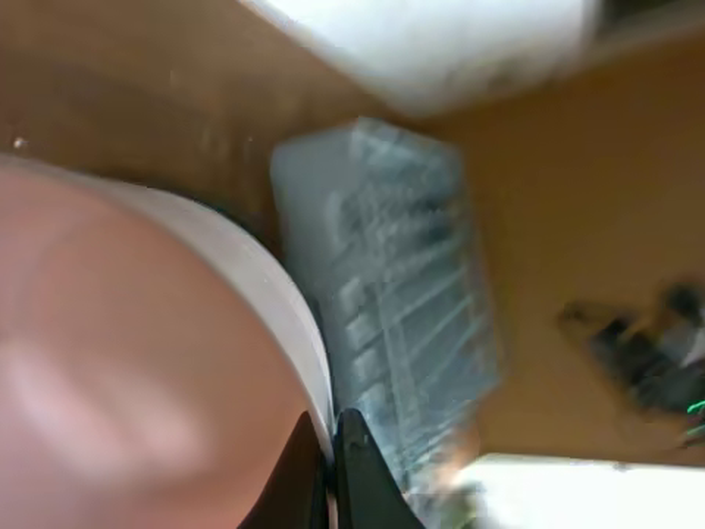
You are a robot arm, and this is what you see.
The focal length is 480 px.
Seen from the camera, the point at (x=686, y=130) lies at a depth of 89 centimetres.
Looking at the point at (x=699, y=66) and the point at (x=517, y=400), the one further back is the point at (x=517, y=400).
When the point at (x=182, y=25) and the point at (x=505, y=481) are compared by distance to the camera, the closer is the point at (x=182, y=25).
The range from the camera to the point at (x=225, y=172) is 46 centimetres.
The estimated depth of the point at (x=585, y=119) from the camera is 97 centimetres.
